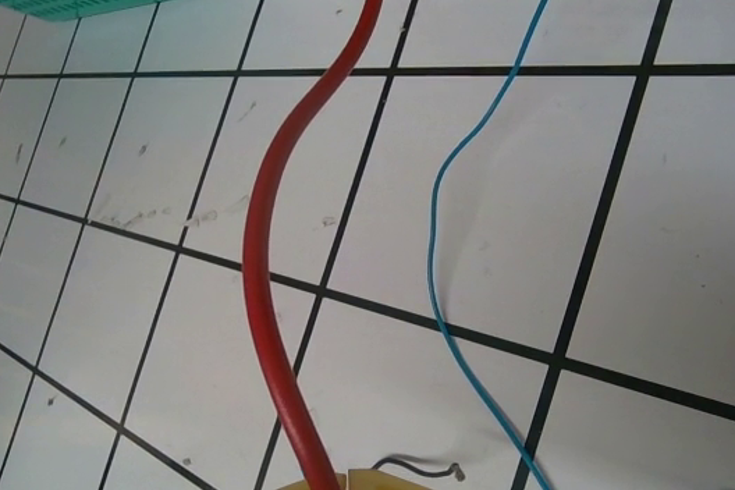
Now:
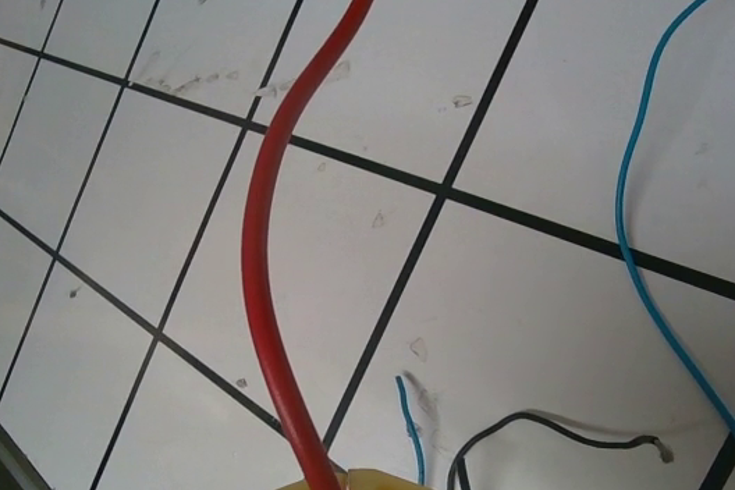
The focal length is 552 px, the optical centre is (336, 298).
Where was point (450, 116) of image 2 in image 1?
[321, 233]
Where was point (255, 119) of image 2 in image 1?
[185, 244]
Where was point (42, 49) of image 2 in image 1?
[18, 196]
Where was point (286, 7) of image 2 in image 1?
[202, 156]
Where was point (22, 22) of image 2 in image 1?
[2, 175]
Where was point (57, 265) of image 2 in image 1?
[37, 378]
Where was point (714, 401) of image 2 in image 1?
[509, 434]
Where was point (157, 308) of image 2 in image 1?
[119, 406]
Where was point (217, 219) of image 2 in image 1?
[161, 327]
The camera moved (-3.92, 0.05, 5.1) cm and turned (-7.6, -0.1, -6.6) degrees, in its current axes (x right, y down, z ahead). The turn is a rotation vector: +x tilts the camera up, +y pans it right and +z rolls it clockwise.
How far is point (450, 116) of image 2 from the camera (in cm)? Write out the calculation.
In image 1: (321, 233)
Lens distortion: small
Without the rotation = (321, 233) rotated by (7.6, 0.1, 6.6) degrees = (334, 156)
Parallax in x = 334 - 450 = -116 px
Pixels from centre = 334 - 336 = -2 px
Depth = (focal length * move right - pixels from centre * move ahead) / parallax = (552 * (-3.92) - (-2) * 5.1) / (-116) = (-2163.84 - (-10.2)) / (-116) = -2153.64 / (-116) = 18.6 cm
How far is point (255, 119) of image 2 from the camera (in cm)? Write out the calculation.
In image 1: (185, 244)
Lens distortion: small
Without the rotation = (185, 244) rotated by (7.6, 0.1, 6.6) degrees = (194, 151)
Parallax in x = 194 - 255 = -61 px
Pixels from centre = 194 - 336 = -142 px
Depth = (focal length * move right - pixels from centre * move ahead) / parallax = (552 * (-3.92) - (-142) * 5.1) / (-61) = (-2163.84 - (-724.2)) / (-61) = -1439.64 / (-61) = 23.6 cm
